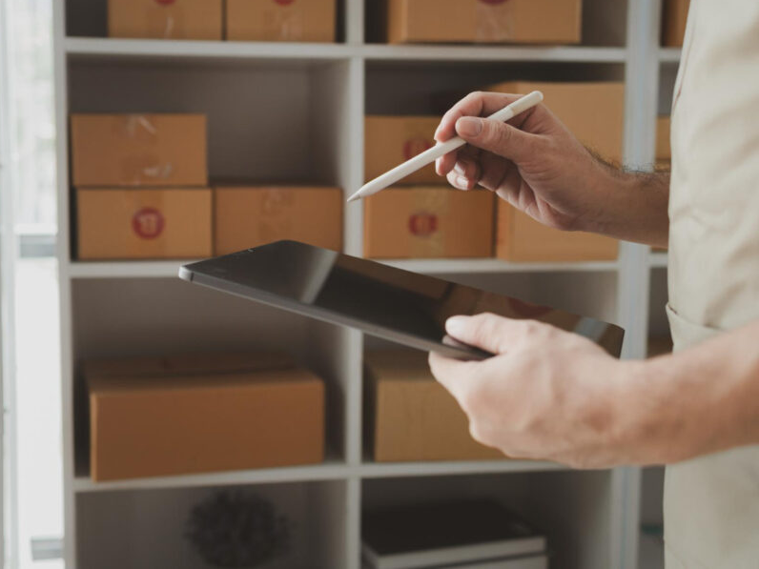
how long the black tablet in real life
Report lengths in mm. About 315 mm.
How far does the camera sit from the black tablet? Report lengths in mm. About 958 mm.
